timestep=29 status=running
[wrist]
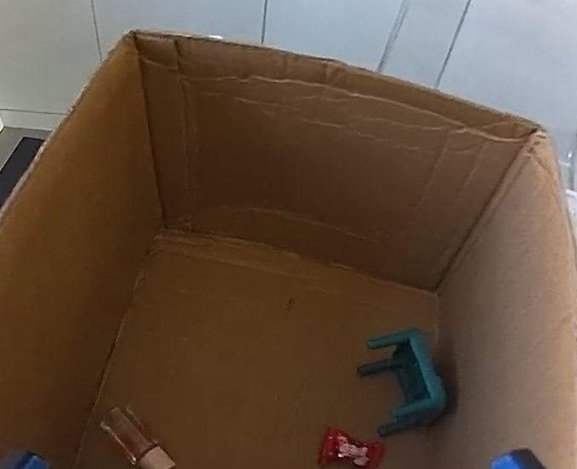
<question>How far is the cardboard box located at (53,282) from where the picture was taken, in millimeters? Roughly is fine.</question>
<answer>Maybe 281 mm.</answer>
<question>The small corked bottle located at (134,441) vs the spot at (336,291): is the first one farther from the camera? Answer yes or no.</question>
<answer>No.</answer>
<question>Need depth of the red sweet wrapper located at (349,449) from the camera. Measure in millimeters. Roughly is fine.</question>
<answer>Looks like 360 mm.</answer>
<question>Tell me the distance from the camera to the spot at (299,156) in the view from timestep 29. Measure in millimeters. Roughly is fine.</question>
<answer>Somewhere near 389 mm.</answer>
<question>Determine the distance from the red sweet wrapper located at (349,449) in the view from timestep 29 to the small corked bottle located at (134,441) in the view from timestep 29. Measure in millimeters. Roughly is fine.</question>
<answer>Around 161 mm, point to point.</answer>
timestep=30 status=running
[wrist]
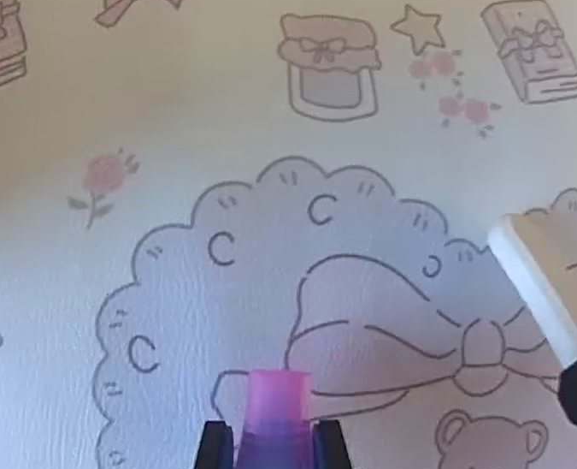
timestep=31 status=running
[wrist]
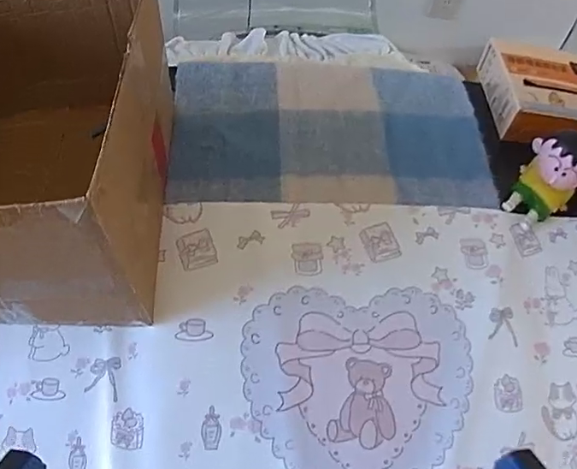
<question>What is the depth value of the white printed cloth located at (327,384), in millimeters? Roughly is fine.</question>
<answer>About 481 mm from the camera.</answer>
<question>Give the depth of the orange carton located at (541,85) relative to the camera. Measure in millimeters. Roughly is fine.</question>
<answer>About 630 mm from the camera.</answer>
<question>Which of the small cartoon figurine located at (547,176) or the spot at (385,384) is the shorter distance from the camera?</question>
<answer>The spot at (385,384) sits closer.</answer>
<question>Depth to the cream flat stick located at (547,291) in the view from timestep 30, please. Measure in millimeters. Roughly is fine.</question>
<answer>That's 131 mm.</answer>
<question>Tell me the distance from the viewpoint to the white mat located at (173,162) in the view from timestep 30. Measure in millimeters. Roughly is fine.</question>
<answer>I'd say 144 mm.</answer>
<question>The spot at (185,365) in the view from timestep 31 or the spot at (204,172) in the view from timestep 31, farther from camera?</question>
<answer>That would be the spot at (204,172) in the view from timestep 31.</answer>
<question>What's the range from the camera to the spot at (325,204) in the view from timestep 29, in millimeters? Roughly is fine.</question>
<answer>It's 424 mm away.</answer>
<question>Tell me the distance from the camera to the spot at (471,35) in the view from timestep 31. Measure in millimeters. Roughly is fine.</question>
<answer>The depth is 1507 mm.</answer>
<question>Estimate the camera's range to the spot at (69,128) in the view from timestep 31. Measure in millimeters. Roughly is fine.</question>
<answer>604 mm or so.</answer>
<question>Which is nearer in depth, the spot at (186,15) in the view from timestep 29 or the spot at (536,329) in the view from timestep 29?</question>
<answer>I'd say the spot at (536,329) in the view from timestep 29.</answer>
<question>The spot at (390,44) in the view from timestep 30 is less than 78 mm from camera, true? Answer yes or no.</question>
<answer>No.</answer>
